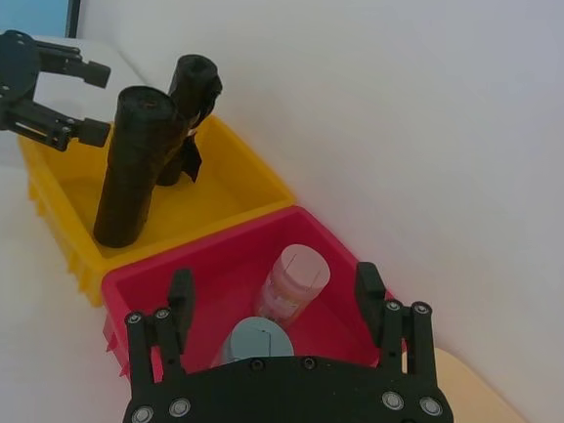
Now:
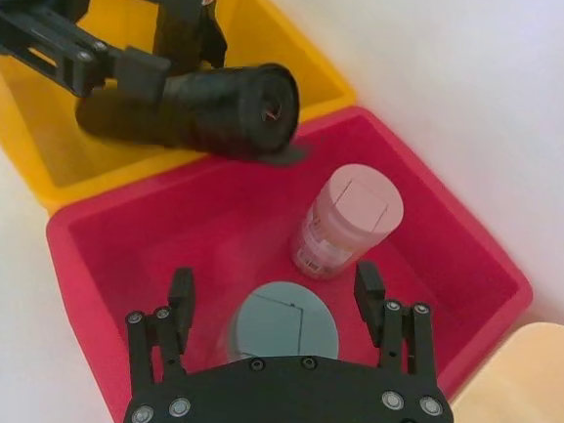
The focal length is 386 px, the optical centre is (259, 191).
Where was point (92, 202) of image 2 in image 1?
[129, 268]
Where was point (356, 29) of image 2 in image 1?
[293, 154]
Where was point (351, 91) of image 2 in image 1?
[291, 195]
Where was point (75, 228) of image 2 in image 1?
[121, 285]
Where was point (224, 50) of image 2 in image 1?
[199, 164]
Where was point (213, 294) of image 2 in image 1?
[199, 341]
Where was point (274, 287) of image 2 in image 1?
[252, 320]
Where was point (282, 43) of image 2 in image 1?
[241, 160]
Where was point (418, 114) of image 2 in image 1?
[336, 211]
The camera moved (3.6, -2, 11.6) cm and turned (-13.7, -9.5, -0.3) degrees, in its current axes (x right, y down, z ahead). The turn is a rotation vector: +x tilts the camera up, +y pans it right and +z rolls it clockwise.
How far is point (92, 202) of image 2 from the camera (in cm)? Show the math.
Match in image 1: (129, 268)
Lens distortion: small
With the camera's turn undone = (129, 268) rotated by (13.7, 9.5, 0.3) degrees = (199, 173)
Shift in x = 199 − 92 = 107 px
Pixels from centre = 199 − 259 = -60 px
Depth = (focal length × move right − pixels from centre × move ahead) ÷ shift = (386 × 3.6 − (-60) × 11.6) ÷ 107 = (1389.6 − (-696)) ÷ 107 = 2085.6 ÷ 107 = 19.5 cm
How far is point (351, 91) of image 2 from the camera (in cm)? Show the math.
Match in image 1: (291, 195)
Lens distortion: small
With the camera's turn undone = (291, 195) rotated by (13.7, 9.5, 0.3) degrees = (359, 100)
Shift in y = 100 − 91 = 9 px, too small to triangulate
Estimated depth ≈ 30.9 cm
